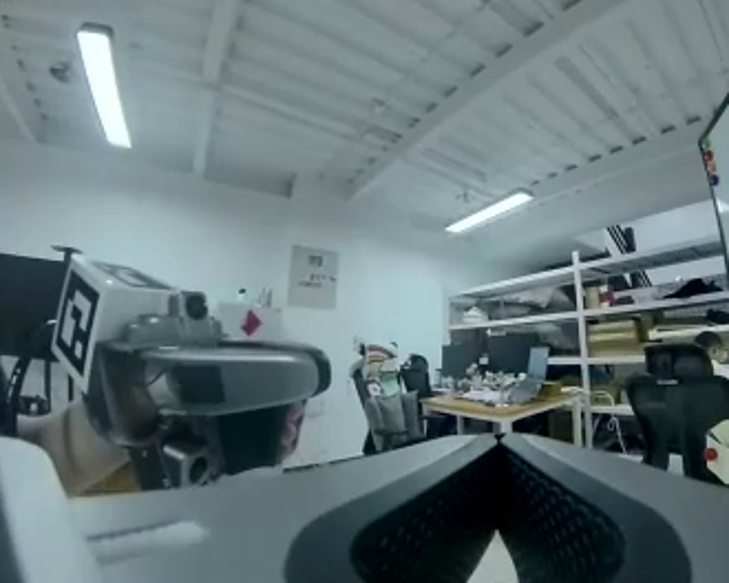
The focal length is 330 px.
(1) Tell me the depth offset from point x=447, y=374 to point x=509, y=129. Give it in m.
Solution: About -1.34 metres.
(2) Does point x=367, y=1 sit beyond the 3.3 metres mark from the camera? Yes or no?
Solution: No.
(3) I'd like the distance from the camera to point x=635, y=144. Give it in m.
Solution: About 2.01 metres.
